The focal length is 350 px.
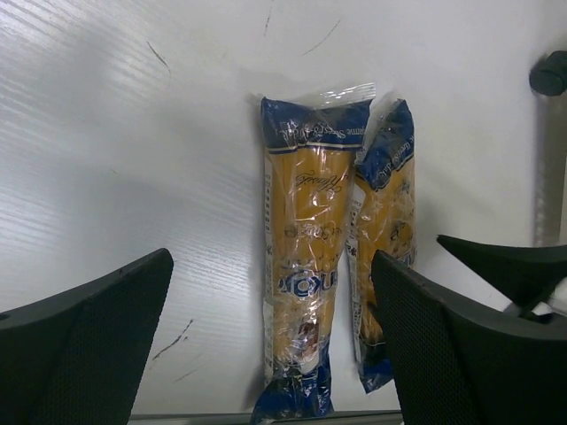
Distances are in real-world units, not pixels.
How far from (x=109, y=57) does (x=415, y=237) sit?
25.8 centimetres

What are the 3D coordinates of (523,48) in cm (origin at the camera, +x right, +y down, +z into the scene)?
(22.2, -15.5, 31.9)

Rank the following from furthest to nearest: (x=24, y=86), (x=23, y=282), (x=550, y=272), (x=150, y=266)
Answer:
(x=550, y=272)
(x=23, y=282)
(x=24, y=86)
(x=150, y=266)

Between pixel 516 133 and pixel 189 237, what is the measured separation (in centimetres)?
35.0

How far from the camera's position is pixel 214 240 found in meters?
0.24

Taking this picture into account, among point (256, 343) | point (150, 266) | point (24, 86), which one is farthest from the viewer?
point (256, 343)

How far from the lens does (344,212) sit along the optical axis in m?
0.24

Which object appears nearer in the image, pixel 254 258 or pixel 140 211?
pixel 140 211

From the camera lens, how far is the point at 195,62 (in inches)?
7.70

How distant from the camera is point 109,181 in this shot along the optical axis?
197mm

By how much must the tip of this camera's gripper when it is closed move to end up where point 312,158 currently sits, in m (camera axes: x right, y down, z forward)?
(0.024, -0.052, 0.067)

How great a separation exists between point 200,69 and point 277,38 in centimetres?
5.2

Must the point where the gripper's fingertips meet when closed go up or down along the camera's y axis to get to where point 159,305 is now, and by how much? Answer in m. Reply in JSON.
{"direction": "down", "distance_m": 0.018}

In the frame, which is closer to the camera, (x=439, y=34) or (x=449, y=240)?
(x=439, y=34)

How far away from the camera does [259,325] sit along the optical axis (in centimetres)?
29.2

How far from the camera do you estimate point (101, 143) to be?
189 millimetres

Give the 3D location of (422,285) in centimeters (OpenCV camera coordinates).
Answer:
(4.0, 2.0, 10.0)

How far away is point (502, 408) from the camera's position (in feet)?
0.20

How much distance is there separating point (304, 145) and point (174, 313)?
0.493 feet

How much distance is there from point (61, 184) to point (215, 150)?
8.8 centimetres

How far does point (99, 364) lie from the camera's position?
0.09 metres

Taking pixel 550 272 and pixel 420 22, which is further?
pixel 420 22

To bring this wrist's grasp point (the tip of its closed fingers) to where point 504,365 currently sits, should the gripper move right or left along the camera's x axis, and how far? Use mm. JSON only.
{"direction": "right", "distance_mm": 42}

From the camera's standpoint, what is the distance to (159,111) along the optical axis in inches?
7.72

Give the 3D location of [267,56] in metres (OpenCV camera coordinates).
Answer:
(-0.010, -0.098, 0.213)

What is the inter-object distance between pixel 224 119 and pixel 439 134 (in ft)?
0.66

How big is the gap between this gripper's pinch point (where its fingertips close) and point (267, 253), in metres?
0.10
